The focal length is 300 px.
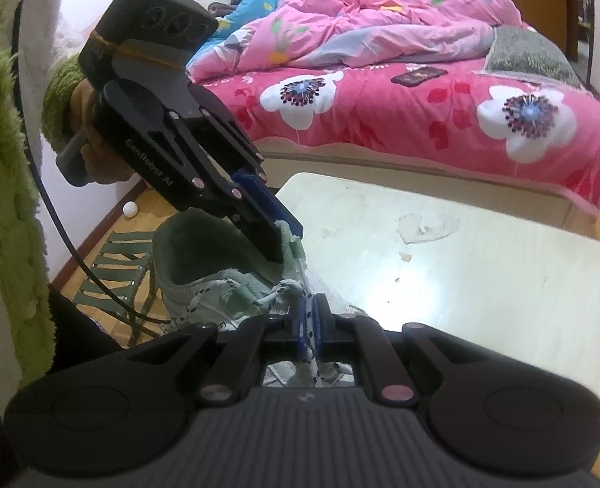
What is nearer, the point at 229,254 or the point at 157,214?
the point at 229,254

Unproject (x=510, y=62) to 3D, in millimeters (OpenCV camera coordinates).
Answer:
(570, -487, 589)

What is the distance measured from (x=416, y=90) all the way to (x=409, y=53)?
239 mm

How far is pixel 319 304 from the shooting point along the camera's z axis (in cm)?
11.8

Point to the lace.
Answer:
(309,334)

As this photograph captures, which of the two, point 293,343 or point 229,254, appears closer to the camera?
point 293,343

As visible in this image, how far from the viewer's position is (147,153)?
5.67 inches

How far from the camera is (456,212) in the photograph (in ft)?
0.97

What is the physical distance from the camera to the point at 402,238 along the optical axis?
29.1 cm

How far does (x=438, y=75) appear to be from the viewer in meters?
0.67

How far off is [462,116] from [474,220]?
1.495ft

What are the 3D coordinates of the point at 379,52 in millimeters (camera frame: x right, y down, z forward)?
(234, -569, 778)

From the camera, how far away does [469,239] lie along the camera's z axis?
10.58 inches

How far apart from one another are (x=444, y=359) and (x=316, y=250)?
24.7cm

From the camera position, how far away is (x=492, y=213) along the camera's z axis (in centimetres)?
27.9

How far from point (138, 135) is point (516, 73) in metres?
0.89

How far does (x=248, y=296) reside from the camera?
15.5cm

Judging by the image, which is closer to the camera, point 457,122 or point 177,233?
point 177,233

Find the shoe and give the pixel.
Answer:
[202, 280]
